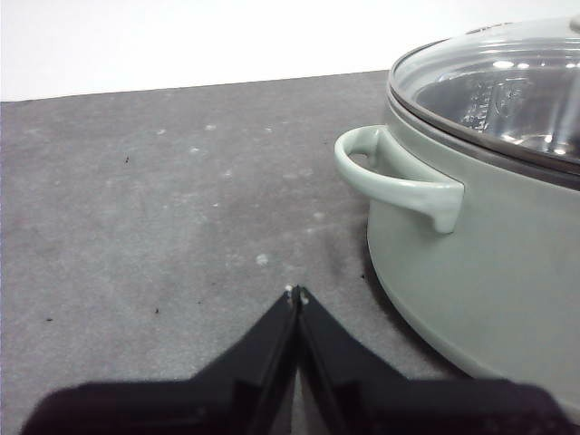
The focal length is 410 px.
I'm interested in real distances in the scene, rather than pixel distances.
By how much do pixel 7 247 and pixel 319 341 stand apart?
1.147ft

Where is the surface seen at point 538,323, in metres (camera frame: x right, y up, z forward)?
(0.097, -0.042, 0.165)

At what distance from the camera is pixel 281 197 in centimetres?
39.2

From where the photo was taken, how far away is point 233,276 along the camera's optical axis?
0.304 m

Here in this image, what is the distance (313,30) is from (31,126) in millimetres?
453

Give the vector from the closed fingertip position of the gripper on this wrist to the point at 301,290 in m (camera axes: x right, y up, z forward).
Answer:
(0.001, 0.004, -0.002)

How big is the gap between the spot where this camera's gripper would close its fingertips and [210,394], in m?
0.078

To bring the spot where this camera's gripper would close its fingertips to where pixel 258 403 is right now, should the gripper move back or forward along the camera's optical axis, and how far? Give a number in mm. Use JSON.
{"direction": "back", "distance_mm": 61}

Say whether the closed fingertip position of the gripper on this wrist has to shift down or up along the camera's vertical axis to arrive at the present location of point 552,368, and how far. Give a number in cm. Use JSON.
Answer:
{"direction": "down", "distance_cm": 3.5}

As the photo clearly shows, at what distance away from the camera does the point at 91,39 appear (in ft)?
2.101

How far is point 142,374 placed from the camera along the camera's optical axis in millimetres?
239

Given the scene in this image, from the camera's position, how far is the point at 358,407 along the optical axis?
0.056m

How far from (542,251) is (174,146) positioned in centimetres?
42.9

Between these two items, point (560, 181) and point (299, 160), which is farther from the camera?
point (299, 160)

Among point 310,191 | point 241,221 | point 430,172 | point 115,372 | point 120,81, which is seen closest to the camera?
point 430,172

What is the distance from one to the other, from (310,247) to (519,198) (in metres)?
0.194

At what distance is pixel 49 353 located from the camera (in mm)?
254

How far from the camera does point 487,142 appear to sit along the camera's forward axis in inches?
6.05

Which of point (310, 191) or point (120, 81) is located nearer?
point (310, 191)

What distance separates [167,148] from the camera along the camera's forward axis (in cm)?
49.4

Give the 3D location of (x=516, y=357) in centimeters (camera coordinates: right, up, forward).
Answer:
(9.4, -6.0, 17.8)

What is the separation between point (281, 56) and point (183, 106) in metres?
0.202

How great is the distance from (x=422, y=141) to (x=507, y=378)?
0.113 meters

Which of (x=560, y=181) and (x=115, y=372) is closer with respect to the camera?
(x=560, y=181)

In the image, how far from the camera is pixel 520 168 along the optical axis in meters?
0.146

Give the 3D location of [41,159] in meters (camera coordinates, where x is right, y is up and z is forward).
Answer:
(-0.298, 0.069, 0.481)

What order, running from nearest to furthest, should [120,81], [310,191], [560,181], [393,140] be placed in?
[560,181]
[393,140]
[310,191]
[120,81]
